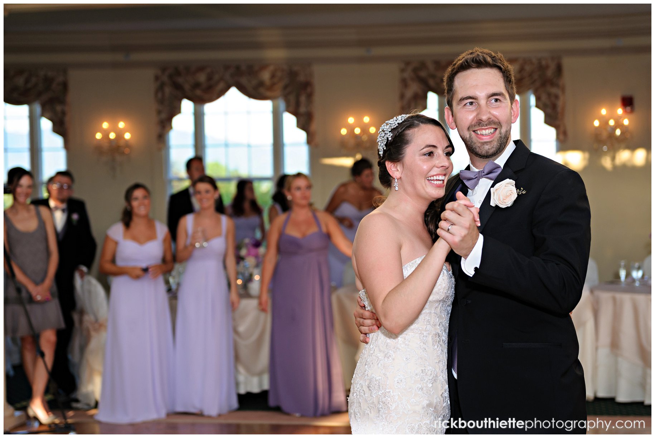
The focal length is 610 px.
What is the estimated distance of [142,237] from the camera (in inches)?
196

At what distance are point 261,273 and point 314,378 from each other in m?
0.97

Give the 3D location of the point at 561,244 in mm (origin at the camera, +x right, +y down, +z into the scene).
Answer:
(631, 69, 1655)

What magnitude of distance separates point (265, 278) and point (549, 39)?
5760 mm

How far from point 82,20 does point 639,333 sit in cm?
763

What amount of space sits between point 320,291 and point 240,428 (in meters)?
1.21

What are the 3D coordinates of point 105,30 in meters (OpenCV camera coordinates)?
(-3.21, -2.71, 8.84)

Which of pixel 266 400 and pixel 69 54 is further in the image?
pixel 69 54

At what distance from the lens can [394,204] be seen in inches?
85.7

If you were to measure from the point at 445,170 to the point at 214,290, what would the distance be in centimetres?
332

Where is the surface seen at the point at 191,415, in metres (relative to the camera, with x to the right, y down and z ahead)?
(-1.10, 1.60, 4.97)

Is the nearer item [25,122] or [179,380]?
[179,380]

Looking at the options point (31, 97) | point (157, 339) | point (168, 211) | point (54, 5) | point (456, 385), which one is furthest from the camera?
point (31, 97)

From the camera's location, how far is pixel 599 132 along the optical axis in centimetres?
850

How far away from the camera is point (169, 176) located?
9.27 m

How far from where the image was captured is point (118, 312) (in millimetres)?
4867

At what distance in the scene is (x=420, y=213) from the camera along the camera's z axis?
7.22ft

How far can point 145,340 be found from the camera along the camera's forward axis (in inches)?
192

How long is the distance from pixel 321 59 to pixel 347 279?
13.0ft

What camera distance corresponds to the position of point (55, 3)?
13.2 feet

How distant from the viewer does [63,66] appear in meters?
9.00

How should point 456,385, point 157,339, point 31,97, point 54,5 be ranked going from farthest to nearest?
point 31,97 > point 157,339 > point 54,5 > point 456,385

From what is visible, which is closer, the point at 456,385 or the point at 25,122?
the point at 456,385
